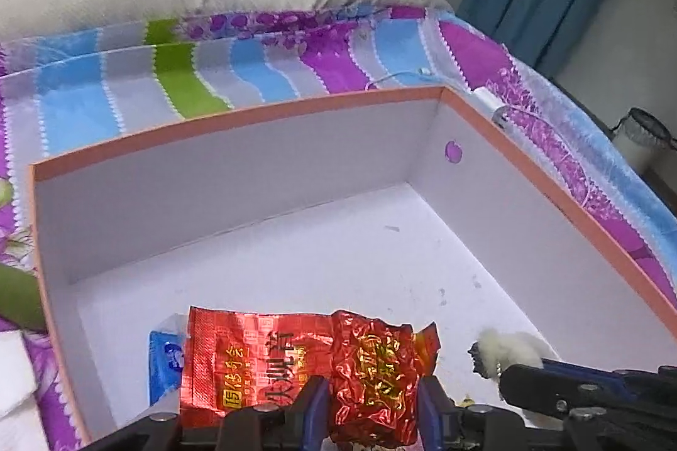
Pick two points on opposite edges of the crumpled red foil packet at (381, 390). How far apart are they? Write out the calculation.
Physical size ~ 4.6 cm
Edges: (381, 320), (381, 446)
Size in pixels = 446 - 320 = 126 px
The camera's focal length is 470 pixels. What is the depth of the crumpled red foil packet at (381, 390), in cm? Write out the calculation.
Distance from the camera = focal length * physical size / size in pixels = 470 * 4.6 / 126 = 17.2 cm
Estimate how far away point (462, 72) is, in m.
0.644
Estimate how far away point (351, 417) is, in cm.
14.9
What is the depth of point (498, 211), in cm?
39.5
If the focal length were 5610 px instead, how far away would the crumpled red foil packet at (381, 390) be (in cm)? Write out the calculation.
Distance from the camera = focal length * physical size / size in pixels = 5610 * 4.6 / 126 = 204.8 cm
